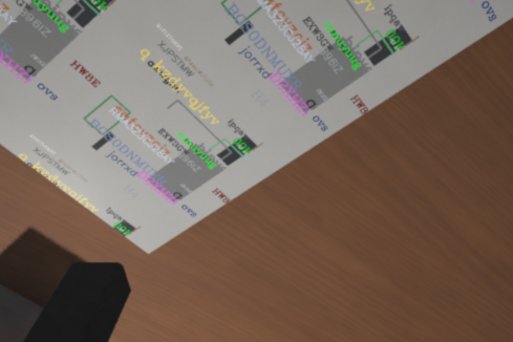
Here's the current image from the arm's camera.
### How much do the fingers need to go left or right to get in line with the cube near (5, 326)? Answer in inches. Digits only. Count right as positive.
-7.1

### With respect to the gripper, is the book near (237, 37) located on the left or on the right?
left

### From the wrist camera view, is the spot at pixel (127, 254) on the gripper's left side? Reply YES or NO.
YES

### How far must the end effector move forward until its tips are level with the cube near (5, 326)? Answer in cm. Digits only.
9.6

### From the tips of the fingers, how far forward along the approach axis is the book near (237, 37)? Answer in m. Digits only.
0.092

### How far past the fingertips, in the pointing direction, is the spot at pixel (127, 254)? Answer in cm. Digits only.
11.7

